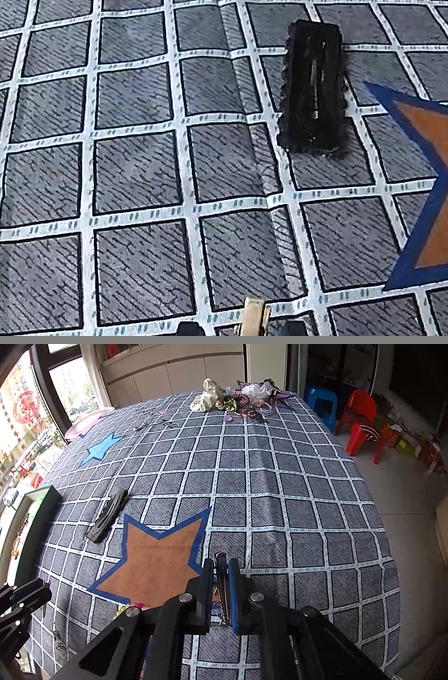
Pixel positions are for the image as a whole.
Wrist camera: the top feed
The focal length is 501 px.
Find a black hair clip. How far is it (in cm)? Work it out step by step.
Pixel: (315, 97)
Edge pixels: (282, 85), (349, 91)
Apparent size = √((349 − 282)² + (91 − 85)²) = 67 px
Actual size ≈ 3.1 cm
Distance from the camera = focal length × actual size ÷ apparent size = 501 × 3.1 ÷ 67 = 23.2 cm
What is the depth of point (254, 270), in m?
0.176
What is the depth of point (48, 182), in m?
0.190
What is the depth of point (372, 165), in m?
0.204
